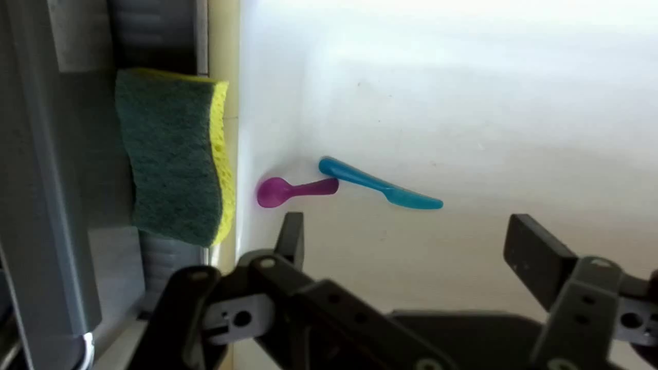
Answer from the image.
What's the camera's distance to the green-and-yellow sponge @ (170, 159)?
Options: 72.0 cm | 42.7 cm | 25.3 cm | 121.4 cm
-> 25.3 cm
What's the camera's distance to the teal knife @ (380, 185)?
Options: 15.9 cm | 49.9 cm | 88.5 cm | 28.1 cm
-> 49.9 cm
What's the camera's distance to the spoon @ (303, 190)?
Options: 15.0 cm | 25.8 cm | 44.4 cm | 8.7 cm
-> 44.4 cm
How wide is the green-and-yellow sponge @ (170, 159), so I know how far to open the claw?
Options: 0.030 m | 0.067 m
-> 0.067 m
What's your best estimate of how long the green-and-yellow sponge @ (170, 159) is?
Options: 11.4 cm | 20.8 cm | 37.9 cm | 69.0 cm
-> 11.4 cm
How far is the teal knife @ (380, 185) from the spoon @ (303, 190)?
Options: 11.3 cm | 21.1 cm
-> 11.3 cm
